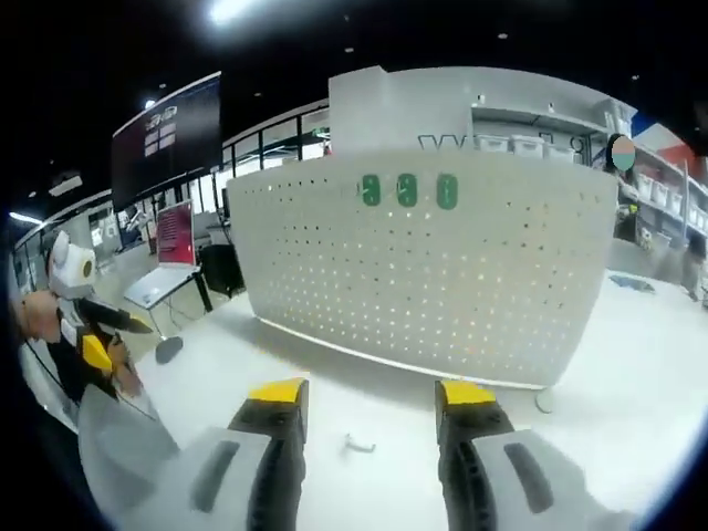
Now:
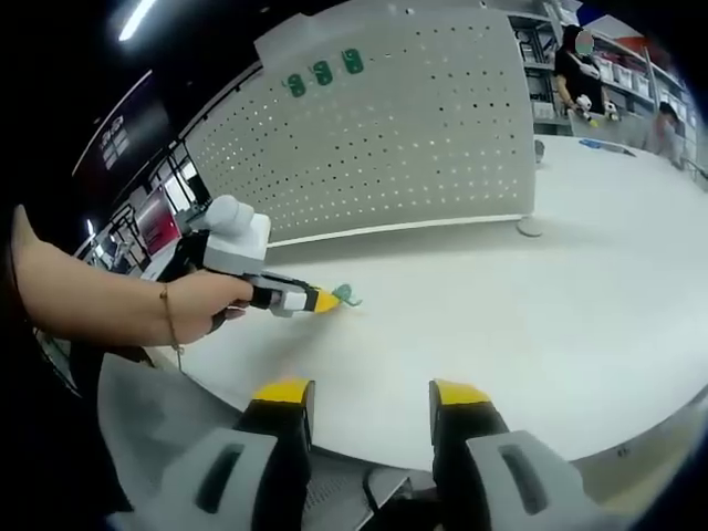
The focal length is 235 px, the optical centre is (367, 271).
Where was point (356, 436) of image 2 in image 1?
out of view
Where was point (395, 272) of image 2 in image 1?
[410, 428]
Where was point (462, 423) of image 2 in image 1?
on the gripper
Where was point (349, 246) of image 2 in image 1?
[369, 375]
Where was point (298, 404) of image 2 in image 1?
on the gripper
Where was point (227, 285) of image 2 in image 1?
hidden
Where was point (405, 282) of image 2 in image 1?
[417, 443]
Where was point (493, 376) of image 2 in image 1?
out of view
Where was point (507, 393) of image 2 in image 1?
out of view
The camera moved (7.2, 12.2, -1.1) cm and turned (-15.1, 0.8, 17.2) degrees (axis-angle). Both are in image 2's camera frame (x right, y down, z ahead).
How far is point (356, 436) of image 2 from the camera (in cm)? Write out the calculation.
Same point in image 1: out of view, so can't triangulate
Depth by eye: about 18.7 cm
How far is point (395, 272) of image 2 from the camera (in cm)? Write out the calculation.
Same point in image 1: (410, 428)
Lens distortion: too large to triangulate
Depth by eye: about 35.2 cm
